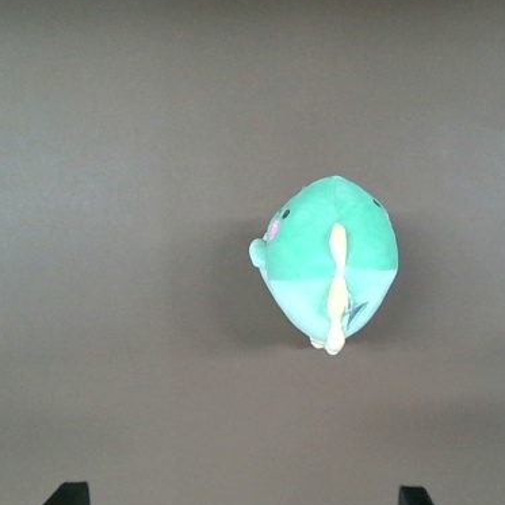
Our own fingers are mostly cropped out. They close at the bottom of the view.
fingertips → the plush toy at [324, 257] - 23.2 centimetres
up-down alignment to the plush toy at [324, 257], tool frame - up: 7.1 centimetres
